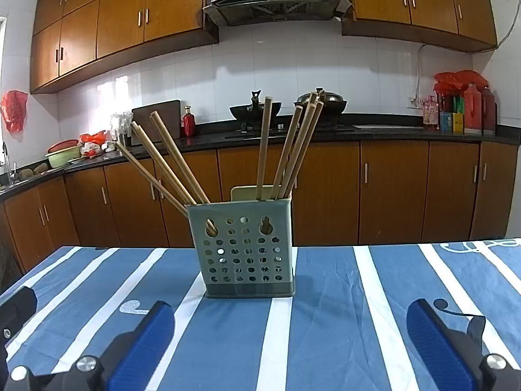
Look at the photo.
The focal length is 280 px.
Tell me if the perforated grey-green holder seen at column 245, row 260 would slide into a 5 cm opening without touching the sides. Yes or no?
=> No
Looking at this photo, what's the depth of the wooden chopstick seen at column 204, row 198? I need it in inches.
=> Approx. 13.2 in
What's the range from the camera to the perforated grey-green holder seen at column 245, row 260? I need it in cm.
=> Approx. 36.9 cm
